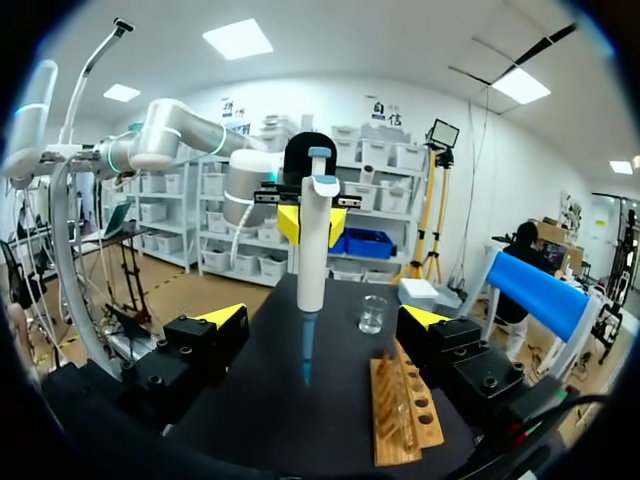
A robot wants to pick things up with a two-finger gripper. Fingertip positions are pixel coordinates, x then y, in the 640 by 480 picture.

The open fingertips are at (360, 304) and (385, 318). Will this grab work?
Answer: Yes

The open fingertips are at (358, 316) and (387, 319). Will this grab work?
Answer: Yes

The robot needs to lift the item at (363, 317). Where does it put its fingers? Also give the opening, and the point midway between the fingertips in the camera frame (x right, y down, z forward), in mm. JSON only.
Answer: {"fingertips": [[357, 308], [388, 314]], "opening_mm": 83, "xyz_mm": [124, 198, 501]}

